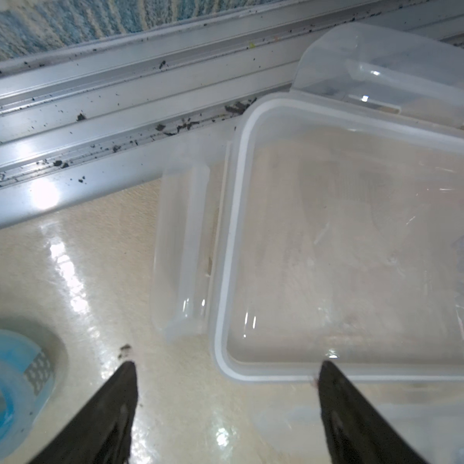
With the gripper as reference, the white lid seen at 392,241 sits to the right.
The image puts the white lid seen at 392,241 at a depth of 15 centimeters.
